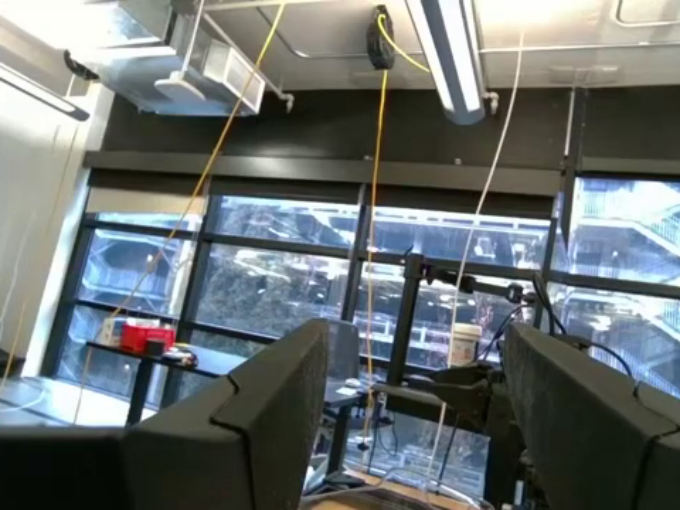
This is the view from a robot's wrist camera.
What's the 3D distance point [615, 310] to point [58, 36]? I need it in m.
I'd say 4.79 m.

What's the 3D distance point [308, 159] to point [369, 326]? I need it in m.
I'd say 1.50 m.

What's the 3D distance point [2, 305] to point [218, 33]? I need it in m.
I'd say 3.62 m.

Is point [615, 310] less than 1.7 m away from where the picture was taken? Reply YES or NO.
NO

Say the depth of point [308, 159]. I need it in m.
Looks like 3.94 m.

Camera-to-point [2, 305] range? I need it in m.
About 4.90 m from the camera.

